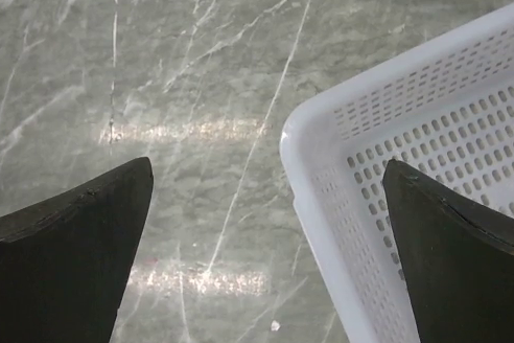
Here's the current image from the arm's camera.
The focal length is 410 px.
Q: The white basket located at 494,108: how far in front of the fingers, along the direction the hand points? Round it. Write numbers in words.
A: Seven inches
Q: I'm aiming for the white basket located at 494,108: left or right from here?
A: Right
